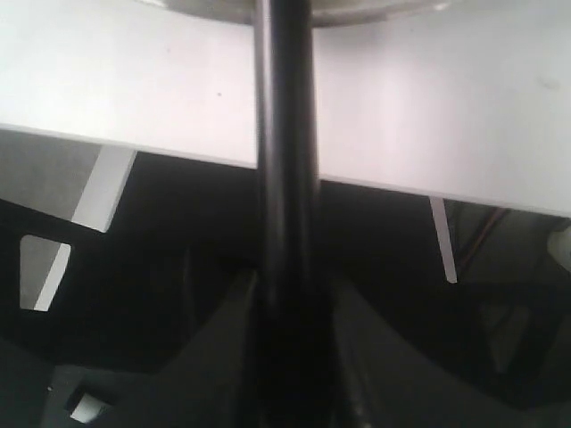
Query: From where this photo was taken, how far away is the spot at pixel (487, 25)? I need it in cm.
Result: The depth is 12.0 cm.
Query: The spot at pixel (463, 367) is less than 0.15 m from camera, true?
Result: No.
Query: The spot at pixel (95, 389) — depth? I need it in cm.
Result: The camera is 26.7 cm from the spot at pixel (95, 389).
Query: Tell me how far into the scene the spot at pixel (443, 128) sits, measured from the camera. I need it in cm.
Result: Its depth is about 12.9 cm.
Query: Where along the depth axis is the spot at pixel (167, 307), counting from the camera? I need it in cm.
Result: Looks like 30.3 cm.
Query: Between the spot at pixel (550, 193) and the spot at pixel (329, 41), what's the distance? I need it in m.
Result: That's roughly 0.081 m.
